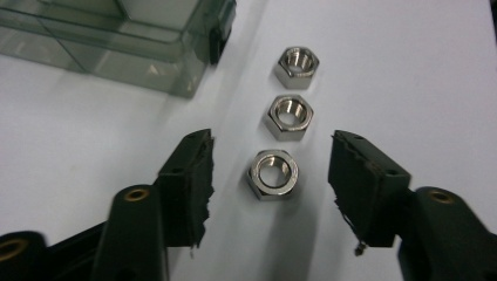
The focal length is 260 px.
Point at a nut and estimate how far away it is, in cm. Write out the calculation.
Location: (297, 64)
Opposite edges: (286, 87), (305, 48)
Apparent size = sqrt((305 - 286)^2 + (87 - 48)^2) = 43 px
Physical size: about 2.4 cm
Depth = focal length * physical size / apparent size = 260 * 2.4 / 43 = 14.5 cm
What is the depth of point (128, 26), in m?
0.159
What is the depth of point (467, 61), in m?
0.158
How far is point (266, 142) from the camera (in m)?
0.132
